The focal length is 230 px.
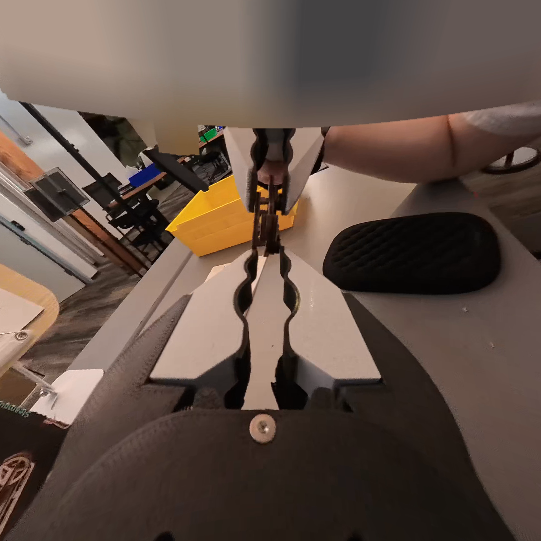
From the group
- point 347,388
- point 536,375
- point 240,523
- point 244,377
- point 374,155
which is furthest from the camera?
point 374,155

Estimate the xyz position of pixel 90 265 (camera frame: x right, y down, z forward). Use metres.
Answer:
(-2.891, -0.079, 3.647)

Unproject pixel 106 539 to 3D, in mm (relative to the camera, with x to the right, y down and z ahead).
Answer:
(-27, 44, 37)

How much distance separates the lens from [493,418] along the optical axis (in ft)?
0.52

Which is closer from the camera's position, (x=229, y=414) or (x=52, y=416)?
(x=229, y=414)

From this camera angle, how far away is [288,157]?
0.15 metres

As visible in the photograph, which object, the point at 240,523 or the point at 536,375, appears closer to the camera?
the point at 240,523

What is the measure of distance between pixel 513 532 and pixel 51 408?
1.908 feet

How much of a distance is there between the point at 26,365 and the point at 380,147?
147.67 inches

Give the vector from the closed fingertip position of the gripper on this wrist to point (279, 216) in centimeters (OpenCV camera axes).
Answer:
(1.9, -9.4, 30.6)

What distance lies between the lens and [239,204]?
447 millimetres

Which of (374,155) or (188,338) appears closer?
(188,338)

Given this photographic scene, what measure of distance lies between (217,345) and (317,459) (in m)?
0.04

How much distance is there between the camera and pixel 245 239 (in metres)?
0.52

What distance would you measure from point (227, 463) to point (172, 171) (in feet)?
4.31

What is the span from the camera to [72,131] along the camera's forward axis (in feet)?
14.34

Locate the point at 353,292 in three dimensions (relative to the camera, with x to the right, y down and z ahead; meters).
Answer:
(0.105, 0.028, 0.287)

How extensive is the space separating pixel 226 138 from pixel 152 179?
2426 mm

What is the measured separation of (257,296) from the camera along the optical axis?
36.8 centimetres

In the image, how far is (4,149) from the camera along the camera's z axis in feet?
6.76

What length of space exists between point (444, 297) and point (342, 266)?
113 mm

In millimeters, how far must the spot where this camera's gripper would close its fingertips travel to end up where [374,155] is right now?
248

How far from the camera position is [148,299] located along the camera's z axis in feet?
1.78

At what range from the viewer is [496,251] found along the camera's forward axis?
0.742 feet

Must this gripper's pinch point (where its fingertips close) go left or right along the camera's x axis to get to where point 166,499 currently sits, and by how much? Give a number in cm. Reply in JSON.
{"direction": "left", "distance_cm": 1.8}

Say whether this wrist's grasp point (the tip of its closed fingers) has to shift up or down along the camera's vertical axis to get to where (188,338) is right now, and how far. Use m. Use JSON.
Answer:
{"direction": "down", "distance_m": 0.037}

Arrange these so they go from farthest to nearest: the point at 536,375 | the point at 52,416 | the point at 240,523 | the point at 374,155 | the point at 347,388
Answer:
the point at 52,416, the point at 374,155, the point at 536,375, the point at 347,388, the point at 240,523
